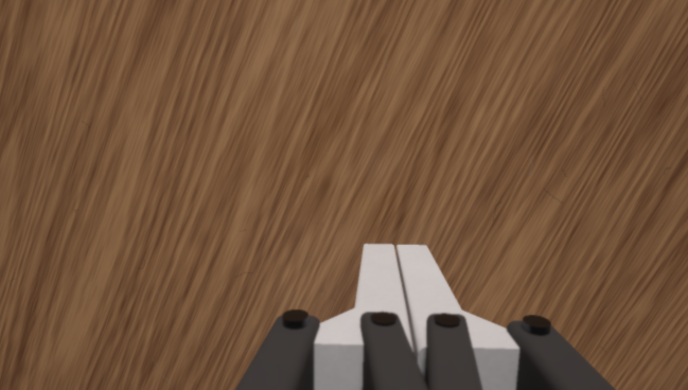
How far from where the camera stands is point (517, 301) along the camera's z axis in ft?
0.583

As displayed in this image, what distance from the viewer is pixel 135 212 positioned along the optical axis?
0.558 ft

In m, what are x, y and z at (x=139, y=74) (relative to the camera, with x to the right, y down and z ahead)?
(-0.064, -0.038, 0.158)

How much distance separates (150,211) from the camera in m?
0.170

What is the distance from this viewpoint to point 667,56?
155mm

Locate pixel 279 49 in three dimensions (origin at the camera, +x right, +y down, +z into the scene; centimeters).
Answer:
(-2.0, -4.5, 15.6)

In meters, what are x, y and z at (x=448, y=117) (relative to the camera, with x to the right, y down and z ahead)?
(0.033, -0.025, 0.161)

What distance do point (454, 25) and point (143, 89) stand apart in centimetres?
9.8

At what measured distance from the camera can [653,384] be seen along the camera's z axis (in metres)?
0.186

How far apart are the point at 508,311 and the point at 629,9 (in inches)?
4.09

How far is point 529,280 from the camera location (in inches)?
6.91

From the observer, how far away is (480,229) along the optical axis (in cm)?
17.1

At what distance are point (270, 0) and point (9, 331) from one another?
5.82 inches

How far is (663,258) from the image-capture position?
0.173 meters

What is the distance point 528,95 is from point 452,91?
0.079 feet

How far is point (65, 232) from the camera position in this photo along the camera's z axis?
0.565 ft
